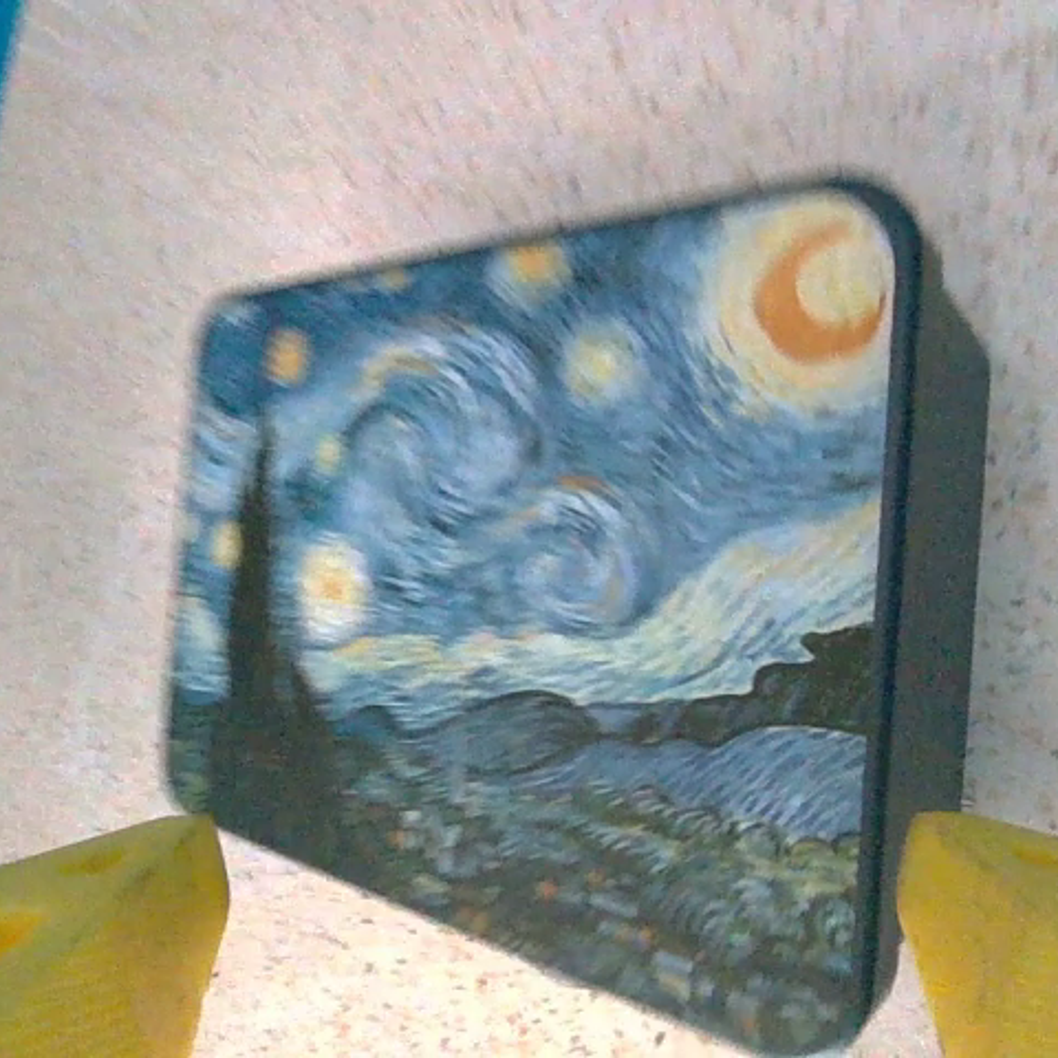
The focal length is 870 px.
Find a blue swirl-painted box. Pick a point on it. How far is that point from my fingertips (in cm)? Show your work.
Where the fingertips would meet: pixel (560, 858), depth ≈ 9.3 cm
Blue swirl-painted box: pixel (571, 649), depth ≈ 14.5 cm
Forward = object depth − fingertip depth = 14.5 − 9.3 = 5.2 cm
Right of the fingertips ≈ 0.3 cm
Down from the fingertips ≈ -1.6 cm
Straight-line distance = √(forward² + right² + down²) = √(5.2² + 0.3² + (-1.6)²) = 5.4 cm
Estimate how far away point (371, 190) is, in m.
0.296
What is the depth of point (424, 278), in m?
0.171
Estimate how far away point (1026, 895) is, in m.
0.070
